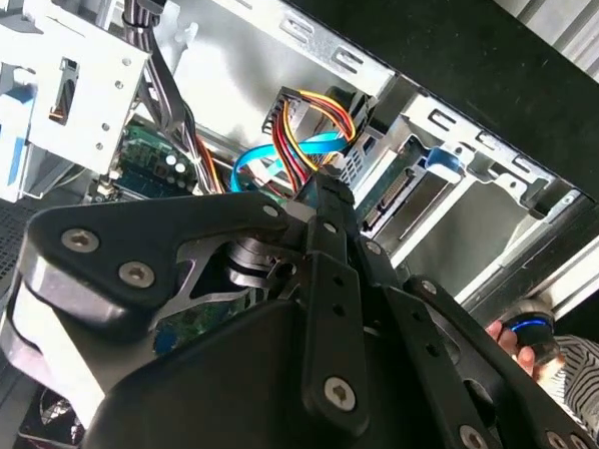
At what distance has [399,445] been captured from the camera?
68 mm

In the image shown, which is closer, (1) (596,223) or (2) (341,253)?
(2) (341,253)

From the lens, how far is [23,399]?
13.50 inches

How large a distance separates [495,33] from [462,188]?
3.08 inches

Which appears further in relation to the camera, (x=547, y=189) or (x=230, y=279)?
(x=547, y=189)

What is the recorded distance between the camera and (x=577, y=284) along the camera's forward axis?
1.487ft

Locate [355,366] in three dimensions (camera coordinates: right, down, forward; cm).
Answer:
(1.0, 2.5, 7.1)

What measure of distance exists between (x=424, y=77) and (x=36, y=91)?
15.3cm

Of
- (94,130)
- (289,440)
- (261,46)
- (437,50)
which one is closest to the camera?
(289,440)

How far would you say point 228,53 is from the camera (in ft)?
0.998

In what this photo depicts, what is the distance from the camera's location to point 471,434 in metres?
0.068

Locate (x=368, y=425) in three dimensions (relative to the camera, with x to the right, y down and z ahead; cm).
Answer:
(1.2, 3.5, 6.8)

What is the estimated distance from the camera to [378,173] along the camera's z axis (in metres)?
0.200

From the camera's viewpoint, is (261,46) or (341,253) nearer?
(341,253)

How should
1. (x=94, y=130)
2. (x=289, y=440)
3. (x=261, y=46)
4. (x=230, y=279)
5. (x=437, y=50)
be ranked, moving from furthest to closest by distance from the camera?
(x=261, y=46) → (x=94, y=130) → (x=437, y=50) → (x=230, y=279) → (x=289, y=440)

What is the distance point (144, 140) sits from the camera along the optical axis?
0.324 metres

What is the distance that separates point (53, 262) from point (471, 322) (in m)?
0.102

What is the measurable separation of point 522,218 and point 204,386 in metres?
0.208

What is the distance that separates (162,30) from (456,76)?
0.593ft

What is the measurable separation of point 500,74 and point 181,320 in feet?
1.296

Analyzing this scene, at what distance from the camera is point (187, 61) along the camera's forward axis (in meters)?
0.306

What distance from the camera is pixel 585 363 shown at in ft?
2.381

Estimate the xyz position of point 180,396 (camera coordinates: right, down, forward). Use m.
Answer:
(-0.018, 0.026, 0.059)
